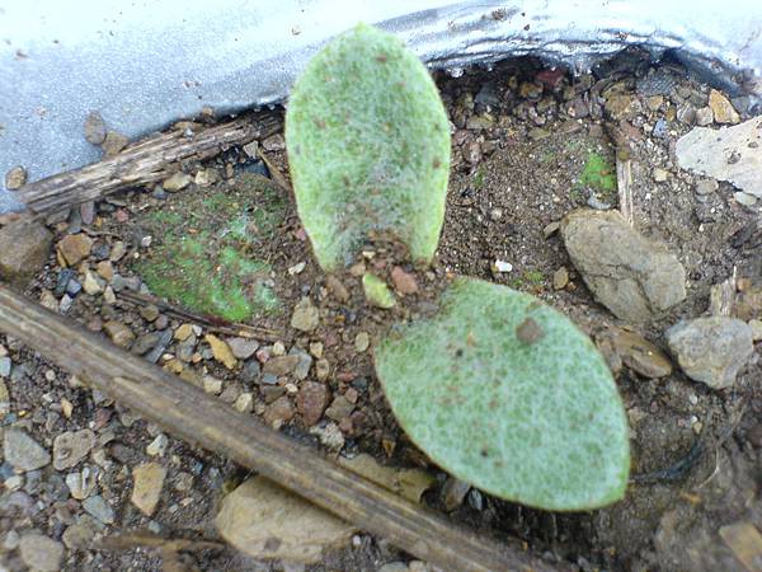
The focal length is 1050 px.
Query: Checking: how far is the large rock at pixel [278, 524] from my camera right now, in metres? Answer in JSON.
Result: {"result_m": 0.083}
